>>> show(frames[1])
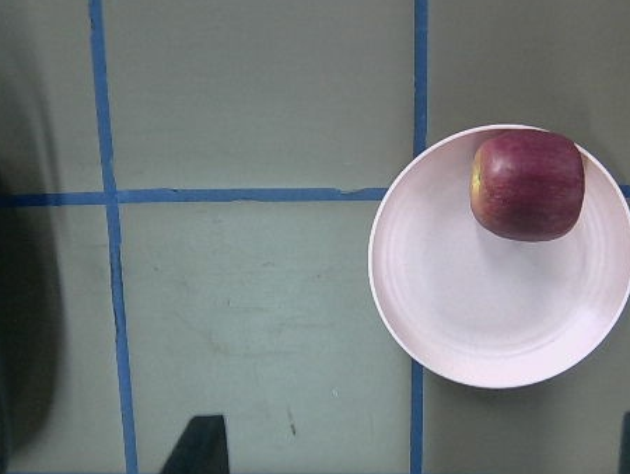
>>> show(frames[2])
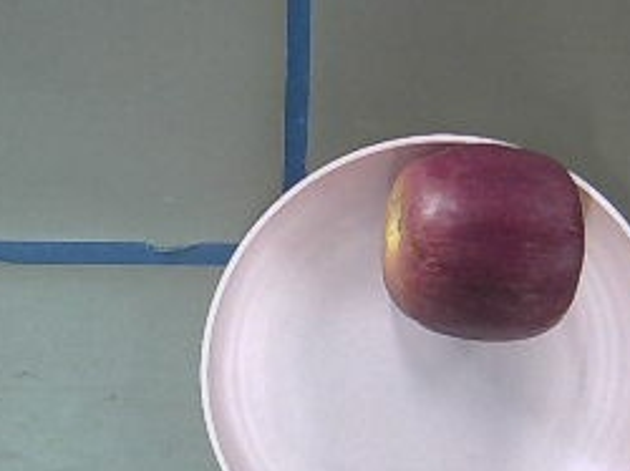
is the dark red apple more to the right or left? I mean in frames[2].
Right.
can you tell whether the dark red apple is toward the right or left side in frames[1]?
Right.
